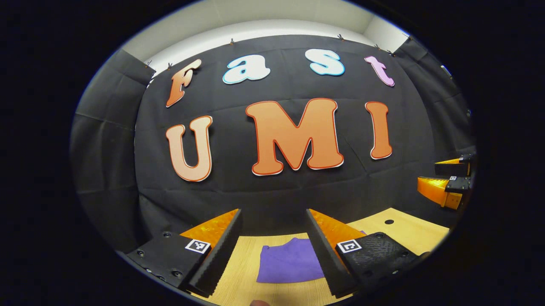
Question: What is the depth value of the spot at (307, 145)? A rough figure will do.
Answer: 54 cm

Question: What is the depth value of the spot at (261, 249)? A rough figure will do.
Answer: 49 cm

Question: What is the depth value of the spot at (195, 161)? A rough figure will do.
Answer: 59 cm

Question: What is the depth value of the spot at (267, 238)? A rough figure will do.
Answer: 59 cm

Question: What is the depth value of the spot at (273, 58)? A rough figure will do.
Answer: 55 cm

